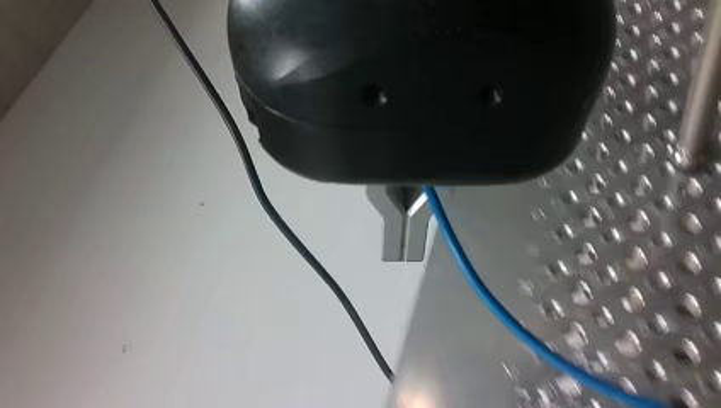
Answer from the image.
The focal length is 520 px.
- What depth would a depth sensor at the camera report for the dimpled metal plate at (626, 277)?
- It's about 225 millimeters away.
